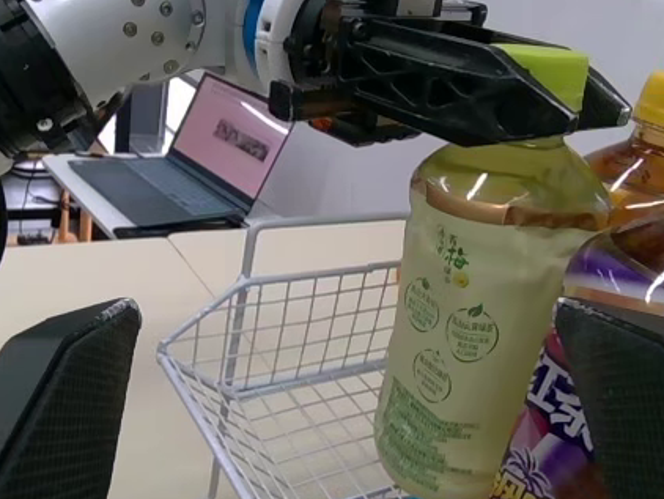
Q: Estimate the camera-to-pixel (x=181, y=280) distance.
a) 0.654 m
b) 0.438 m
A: a)
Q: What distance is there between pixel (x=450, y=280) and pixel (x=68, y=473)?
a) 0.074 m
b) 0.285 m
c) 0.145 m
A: c)
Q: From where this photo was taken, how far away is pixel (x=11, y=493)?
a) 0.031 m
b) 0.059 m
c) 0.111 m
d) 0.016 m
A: b)
